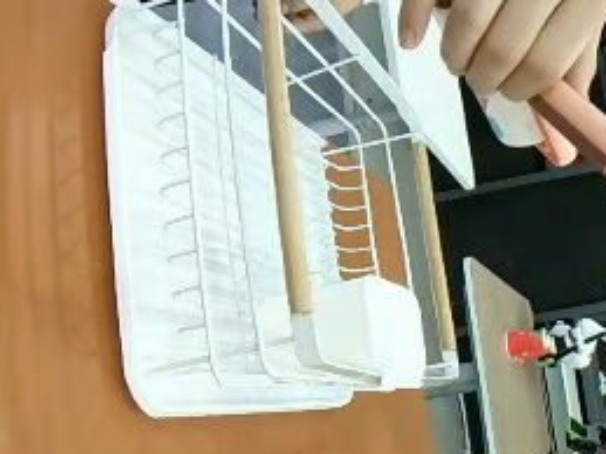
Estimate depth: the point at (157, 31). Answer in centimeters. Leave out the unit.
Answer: 68.6
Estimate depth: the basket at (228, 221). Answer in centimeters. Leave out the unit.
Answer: 73.3
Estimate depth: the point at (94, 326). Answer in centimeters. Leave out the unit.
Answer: 53.7
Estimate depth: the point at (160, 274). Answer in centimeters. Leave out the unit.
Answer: 61.8
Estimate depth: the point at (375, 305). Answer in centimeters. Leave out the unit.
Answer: 61.2
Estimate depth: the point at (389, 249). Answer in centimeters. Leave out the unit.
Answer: 122.8
